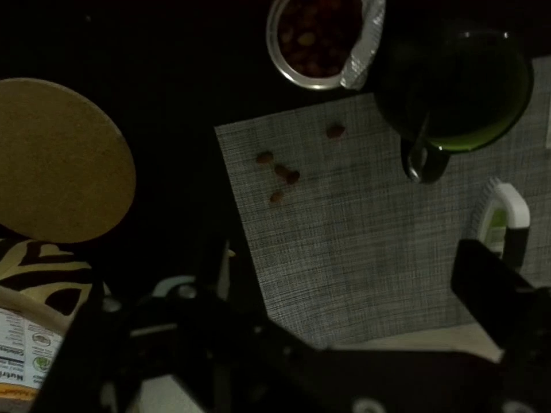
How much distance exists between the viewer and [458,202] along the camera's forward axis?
1.540 feet

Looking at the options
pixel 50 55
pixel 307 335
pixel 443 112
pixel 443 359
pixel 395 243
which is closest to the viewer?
pixel 443 359

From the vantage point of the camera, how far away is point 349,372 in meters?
0.079

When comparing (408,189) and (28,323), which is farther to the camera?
(408,189)

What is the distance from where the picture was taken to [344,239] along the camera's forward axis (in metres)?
0.489

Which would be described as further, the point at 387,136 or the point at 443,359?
the point at 387,136

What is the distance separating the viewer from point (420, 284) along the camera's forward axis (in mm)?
526

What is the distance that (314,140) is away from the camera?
1.404ft

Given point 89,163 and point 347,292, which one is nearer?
point 89,163

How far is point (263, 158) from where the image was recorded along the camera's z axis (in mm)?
433

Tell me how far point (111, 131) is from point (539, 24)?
40.9 cm

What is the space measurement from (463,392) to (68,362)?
0.080 meters

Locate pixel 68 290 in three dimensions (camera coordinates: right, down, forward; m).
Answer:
(-0.185, 0.075, 0.369)

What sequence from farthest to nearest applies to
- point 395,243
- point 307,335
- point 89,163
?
point 307,335 > point 395,243 > point 89,163

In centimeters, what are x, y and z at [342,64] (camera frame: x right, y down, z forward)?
(5.7, -12.0, 35.9)

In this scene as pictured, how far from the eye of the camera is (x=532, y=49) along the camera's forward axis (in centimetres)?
39.5

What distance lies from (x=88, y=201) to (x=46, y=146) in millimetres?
70

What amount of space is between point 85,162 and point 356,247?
31.3cm

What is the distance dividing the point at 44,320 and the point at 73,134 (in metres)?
0.184

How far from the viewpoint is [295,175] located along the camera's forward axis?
1.455 feet

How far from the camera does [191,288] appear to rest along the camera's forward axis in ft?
0.380

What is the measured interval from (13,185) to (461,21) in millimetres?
445

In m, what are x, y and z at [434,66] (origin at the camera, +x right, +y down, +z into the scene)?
(0.111, -0.098, 0.299)
